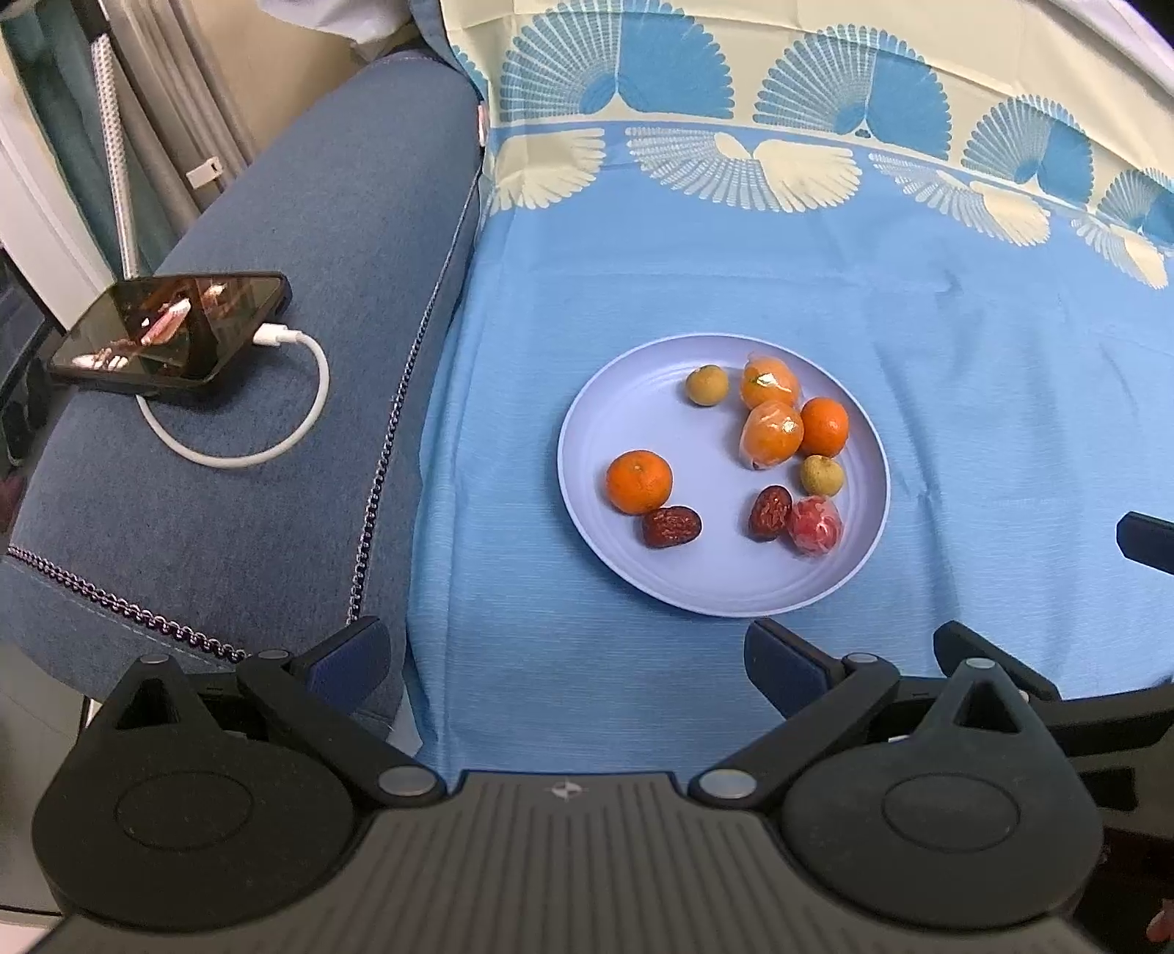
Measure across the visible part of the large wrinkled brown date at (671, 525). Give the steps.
Actual span ≈ 3.2 cm
Edges: (642, 531), (700, 521)
Span in the image = sqrt((700 - 642)^2 + (531 - 521)^2) = 59 px
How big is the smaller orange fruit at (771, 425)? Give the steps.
Actual span ≈ 3.9 cm
Edges: (771, 401), (771, 467)
Span in the image = 467 - 401 = 66 px
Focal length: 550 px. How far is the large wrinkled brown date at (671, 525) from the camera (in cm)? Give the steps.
Distance from the camera = focal length * actual span / span in the image = 550 * 3.2 / 59 = 29.8 cm
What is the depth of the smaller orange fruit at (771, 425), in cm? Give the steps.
Distance from the camera = focal length * actual span / span in the image = 550 * 3.9 / 66 = 32.5 cm
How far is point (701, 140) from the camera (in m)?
0.52
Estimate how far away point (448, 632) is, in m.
0.28
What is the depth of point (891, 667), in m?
0.09
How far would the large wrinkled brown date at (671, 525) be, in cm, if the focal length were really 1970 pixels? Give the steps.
Distance from the camera = focal length * actual span / span in the image = 1970 * 3.2 / 59 = 106.8 cm
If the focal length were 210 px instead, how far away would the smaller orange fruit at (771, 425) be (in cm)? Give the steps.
Distance from the camera = focal length * actual span / span in the image = 210 * 3.9 / 66 = 12.4 cm
